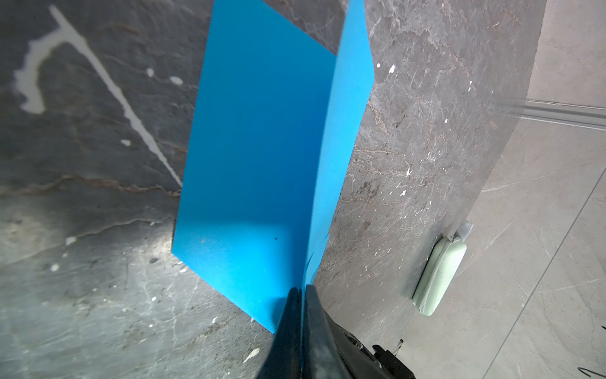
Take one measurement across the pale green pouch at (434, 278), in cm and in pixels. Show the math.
Real span ≈ 18.0 cm
Edge pixels: (419, 311), (456, 236)
Span in pixels = √((456 - 419)² + (311 - 236)²) = 84 px
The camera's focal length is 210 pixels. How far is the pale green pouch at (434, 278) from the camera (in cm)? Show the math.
Depth = focal length · real span / span in pixels = 210 · 18.0 / 84 = 45.0 cm
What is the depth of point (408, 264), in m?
0.361
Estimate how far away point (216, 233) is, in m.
0.102
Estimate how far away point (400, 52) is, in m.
0.142
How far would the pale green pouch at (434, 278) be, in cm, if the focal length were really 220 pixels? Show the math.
Depth = focal length · real span / span in pixels = 220 · 18.0 / 84 = 47.1 cm
